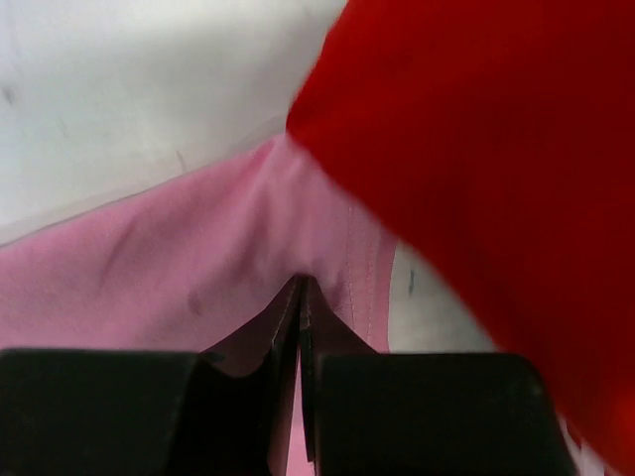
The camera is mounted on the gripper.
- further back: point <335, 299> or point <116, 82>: Point <335, 299>
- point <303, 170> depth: 0.14 meters
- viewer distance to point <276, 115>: 0.13 meters
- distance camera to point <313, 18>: 0.12 meters
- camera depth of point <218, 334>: 0.15 meters
